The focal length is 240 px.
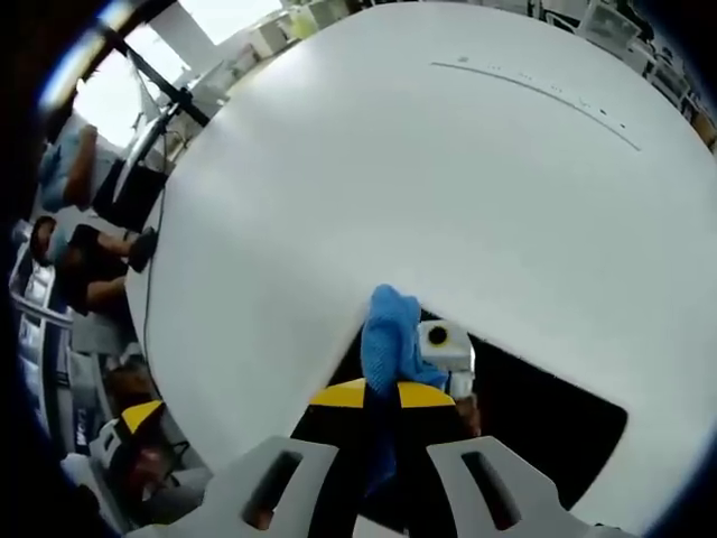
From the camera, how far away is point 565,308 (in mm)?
117

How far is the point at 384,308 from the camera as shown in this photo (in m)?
0.117

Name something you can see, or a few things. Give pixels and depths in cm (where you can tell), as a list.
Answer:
- cloth (392, 342): 11.0 cm
- mirror (538, 415)

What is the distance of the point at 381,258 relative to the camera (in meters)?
0.161

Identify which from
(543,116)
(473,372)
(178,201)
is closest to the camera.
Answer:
(473,372)

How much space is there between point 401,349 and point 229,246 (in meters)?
0.200

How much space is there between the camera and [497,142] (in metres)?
0.159

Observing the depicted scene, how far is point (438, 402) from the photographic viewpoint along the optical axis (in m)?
0.082

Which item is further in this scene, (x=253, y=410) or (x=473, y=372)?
(x=253, y=410)

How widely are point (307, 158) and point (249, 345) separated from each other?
0.183m

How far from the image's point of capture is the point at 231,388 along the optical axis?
0.554ft

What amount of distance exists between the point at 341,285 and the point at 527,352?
0.133 m

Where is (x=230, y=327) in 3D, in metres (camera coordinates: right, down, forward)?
(-0.129, 0.049, 0.184)

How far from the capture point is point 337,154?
0.655ft

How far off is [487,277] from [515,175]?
89 millimetres

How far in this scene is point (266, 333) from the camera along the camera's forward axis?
17.2cm

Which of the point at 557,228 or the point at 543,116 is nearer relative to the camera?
the point at 557,228

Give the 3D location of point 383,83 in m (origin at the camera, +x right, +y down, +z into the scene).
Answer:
(0.015, -0.232, 0.219)
